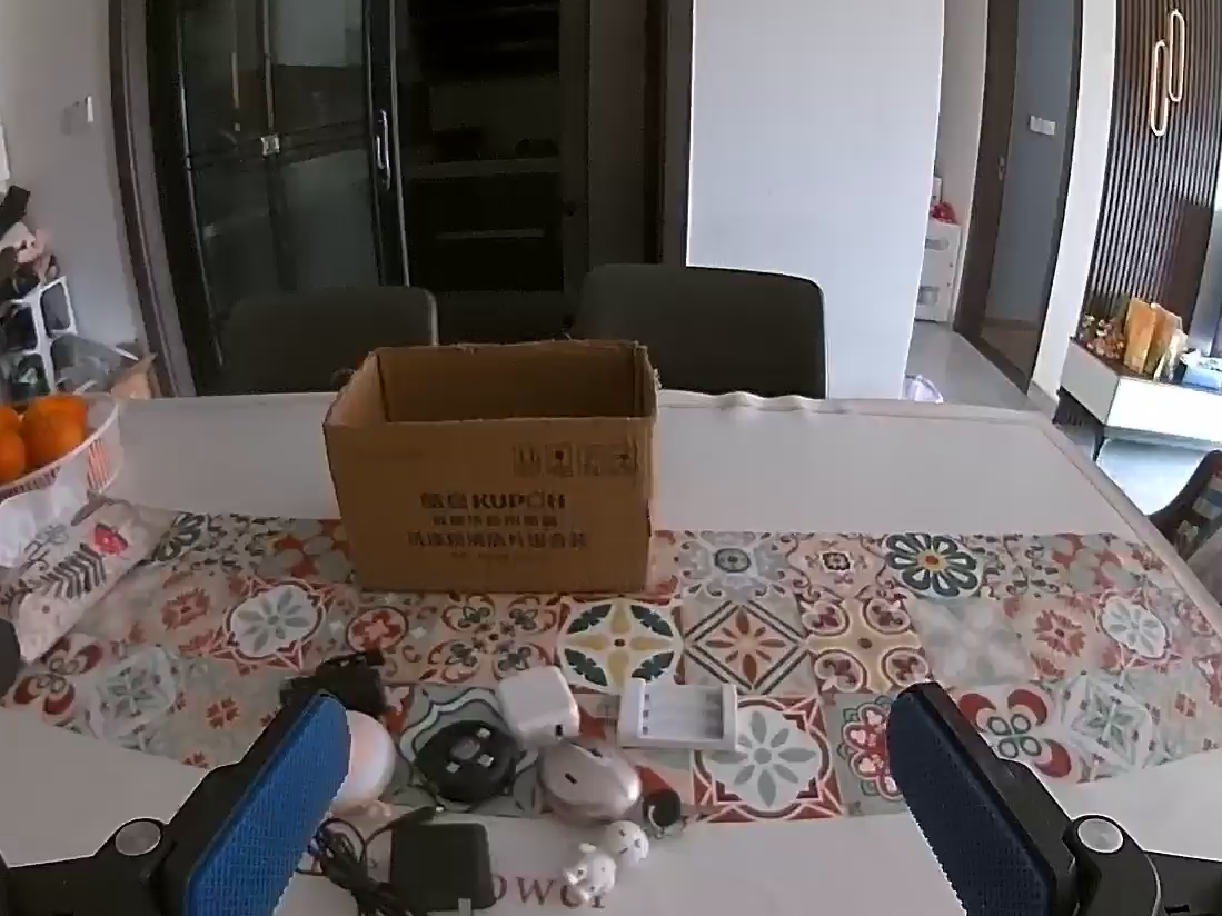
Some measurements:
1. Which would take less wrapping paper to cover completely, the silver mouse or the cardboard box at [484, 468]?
The silver mouse
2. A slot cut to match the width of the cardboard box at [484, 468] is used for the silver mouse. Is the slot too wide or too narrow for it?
Too wide
